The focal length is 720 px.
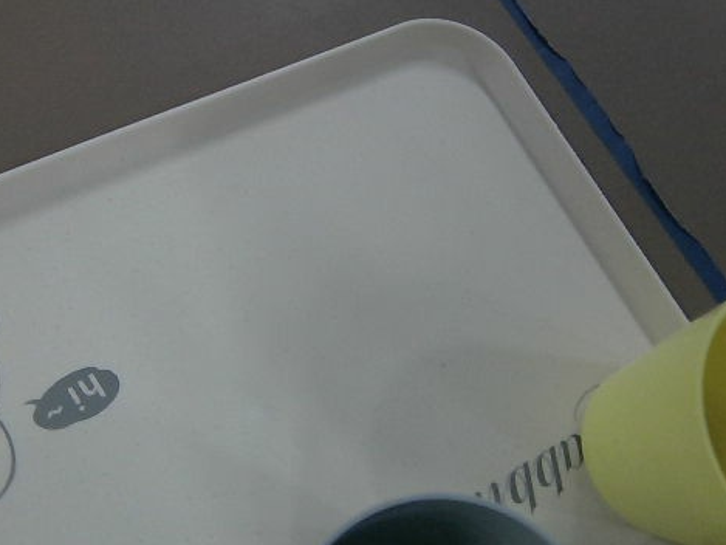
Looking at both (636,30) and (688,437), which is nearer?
(688,437)

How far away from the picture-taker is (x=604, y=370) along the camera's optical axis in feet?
0.887

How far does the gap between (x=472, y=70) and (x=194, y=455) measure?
18.7 centimetres

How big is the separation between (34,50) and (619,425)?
0.815ft

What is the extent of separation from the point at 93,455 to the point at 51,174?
0.100 meters

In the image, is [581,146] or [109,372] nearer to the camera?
[109,372]

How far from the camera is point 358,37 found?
0.299 meters

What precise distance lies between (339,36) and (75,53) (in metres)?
0.107

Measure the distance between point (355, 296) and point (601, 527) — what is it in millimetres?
113

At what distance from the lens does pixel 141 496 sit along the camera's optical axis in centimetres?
22.7

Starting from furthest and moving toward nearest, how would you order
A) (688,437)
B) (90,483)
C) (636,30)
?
(636,30) > (90,483) > (688,437)

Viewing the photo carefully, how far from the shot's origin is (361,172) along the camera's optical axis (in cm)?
27.8

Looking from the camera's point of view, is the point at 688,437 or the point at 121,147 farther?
the point at 121,147

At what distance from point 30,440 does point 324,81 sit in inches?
6.67

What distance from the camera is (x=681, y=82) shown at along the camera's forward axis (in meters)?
0.322

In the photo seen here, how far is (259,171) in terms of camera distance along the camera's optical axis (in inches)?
10.62

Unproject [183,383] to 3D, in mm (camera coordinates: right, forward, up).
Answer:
(-60, 241, -37)

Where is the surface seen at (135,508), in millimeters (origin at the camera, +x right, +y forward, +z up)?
(-72, 226, -74)

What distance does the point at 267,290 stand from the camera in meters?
0.256

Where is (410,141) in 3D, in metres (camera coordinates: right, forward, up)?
(0.019, 0.286, 0.052)

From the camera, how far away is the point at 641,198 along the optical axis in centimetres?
29.9

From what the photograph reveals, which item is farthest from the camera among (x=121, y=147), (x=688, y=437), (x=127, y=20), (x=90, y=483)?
(x=127, y=20)

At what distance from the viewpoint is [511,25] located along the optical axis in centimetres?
31.5
